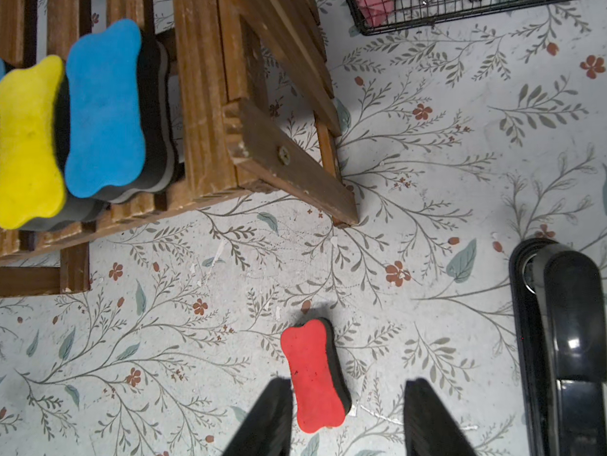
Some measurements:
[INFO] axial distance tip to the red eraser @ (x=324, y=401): 91 millimeters.
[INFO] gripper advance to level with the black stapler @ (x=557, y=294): 78 millimeters.
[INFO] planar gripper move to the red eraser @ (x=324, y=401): 20 millimeters left and 135 millimeters down.
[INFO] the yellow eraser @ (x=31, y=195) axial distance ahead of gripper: 67 millimeters.
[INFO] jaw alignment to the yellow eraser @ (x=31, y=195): 141 millimeters left and 29 millimeters up.
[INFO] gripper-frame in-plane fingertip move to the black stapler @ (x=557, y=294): 112 millimeters right and 30 millimeters down.
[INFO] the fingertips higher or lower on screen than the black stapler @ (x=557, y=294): Lower.
